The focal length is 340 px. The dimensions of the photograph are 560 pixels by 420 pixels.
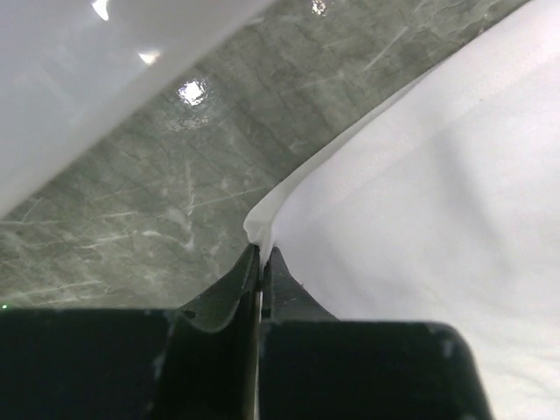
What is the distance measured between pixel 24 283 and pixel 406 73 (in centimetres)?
20.6

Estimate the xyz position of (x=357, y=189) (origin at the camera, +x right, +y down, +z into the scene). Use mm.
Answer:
(35, -10, 152)

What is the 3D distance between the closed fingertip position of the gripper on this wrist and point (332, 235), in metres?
0.035

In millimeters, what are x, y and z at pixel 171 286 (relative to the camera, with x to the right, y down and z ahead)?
(-56, 39, 178)

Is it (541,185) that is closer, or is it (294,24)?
(294,24)

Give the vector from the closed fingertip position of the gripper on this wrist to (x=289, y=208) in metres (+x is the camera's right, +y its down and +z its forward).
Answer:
(0.011, -0.019, 0.007)

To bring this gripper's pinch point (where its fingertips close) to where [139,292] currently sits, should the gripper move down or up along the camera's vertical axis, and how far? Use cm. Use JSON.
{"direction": "down", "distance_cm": 2.5}

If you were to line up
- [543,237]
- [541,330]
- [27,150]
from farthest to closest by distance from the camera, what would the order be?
1. [541,330]
2. [543,237]
3. [27,150]

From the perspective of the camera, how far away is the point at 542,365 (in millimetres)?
214

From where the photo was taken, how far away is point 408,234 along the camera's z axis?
0.163 metres

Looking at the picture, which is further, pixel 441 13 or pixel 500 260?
pixel 500 260

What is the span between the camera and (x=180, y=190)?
152 millimetres

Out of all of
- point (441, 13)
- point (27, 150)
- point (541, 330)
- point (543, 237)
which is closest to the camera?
point (441, 13)

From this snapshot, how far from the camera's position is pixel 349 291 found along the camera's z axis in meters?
0.179

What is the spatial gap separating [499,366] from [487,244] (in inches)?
4.04

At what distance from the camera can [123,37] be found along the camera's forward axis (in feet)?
0.401

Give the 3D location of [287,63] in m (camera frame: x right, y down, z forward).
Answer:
(0.003, -0.056, 0.127)

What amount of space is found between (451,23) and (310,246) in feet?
0.348

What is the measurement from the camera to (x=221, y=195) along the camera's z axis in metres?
0.153

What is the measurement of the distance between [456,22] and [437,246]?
0.318ft

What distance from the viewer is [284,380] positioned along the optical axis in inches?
1.16

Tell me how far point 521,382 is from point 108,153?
28.1 centimetres

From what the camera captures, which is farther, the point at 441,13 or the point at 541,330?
the point at 541,330

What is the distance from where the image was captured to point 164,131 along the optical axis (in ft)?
0.457

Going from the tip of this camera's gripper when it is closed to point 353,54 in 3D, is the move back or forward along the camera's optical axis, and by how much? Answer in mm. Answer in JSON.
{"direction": "back", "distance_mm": 23}

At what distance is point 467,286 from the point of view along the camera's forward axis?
0.587ft

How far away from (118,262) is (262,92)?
4.29 inches
